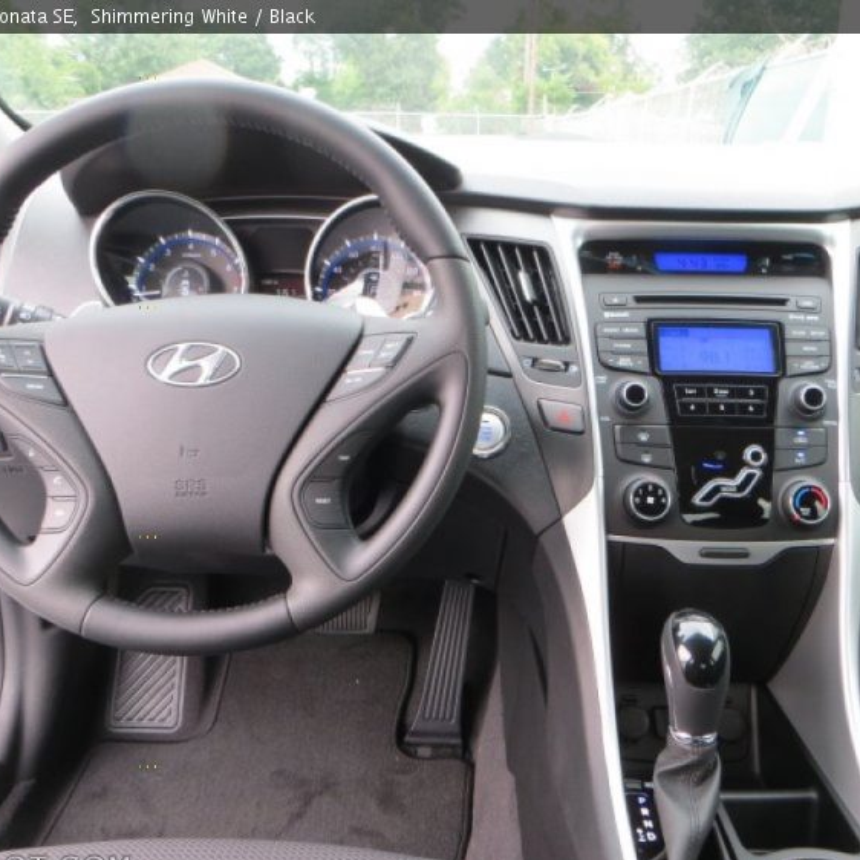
[INFO] range delta the gray floor mat @ (283,762) minus the instrument cluster @ (256,256): 19.7 centimetres.
[INFO] estimated depth of the point at (303,57): 95.4 centimetres.
[INFO] camera-nearest of the point at (227,765) and the car radio: The car radio.
[INFO] deeper object, the point at (701,208) vs the steering wheel: The point at (701,208).
[INFO] depth of the point at (697,533): 95.2 centimetres.
[INFO] est. distance the instrument cluster @ (256,256) to the steering wheel @ (193,397): 28.3 centimetres.
[INFO] distance from the gray floor mat @ (283,762) to the car radio @ (715,398): 62.3 centimetres.
